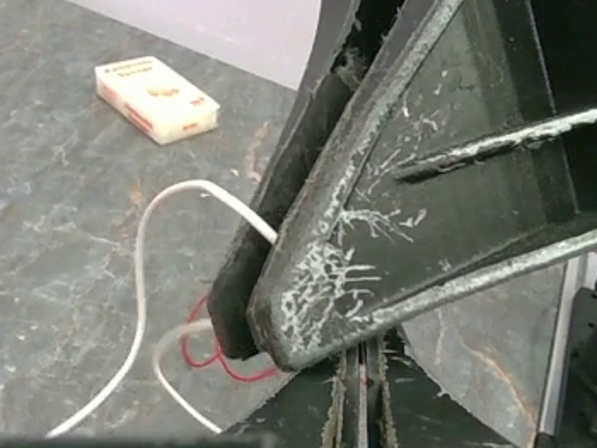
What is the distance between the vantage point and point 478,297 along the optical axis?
0.558 m

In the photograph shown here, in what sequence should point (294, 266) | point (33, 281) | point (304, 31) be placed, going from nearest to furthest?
point (294, 266), point (33, 281), point (304, 31)

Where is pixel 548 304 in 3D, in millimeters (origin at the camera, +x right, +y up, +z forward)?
(220, -71, 567)

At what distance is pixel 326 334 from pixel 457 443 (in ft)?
0.123

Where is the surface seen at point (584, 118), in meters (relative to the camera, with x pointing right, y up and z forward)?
(0.056, 0.021, 0.125)

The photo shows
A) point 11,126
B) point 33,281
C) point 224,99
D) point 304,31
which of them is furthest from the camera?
point 304,31

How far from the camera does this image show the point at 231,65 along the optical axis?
794mm

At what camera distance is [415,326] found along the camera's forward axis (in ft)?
1.702

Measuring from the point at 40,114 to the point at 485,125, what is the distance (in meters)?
0.594

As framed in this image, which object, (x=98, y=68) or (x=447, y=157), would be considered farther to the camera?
(x=98, y=68)

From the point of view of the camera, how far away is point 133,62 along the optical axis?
0.700 m

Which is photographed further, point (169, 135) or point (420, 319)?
point (169, 135)

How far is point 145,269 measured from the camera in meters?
0.520

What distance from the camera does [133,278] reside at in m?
0.510

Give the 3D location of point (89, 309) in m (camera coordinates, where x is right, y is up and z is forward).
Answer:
(-0.144, -0.060, 0.482)

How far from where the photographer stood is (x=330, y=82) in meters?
0.134

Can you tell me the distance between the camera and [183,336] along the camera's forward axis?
0.470 metres

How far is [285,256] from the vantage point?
0.108 metres

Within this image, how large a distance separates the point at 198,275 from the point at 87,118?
230 millimetres

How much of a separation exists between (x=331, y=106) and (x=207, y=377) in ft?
1.155

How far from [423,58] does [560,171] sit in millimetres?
41

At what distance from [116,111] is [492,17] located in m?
0.591

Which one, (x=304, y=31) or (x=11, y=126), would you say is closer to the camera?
(x=11, y=126)
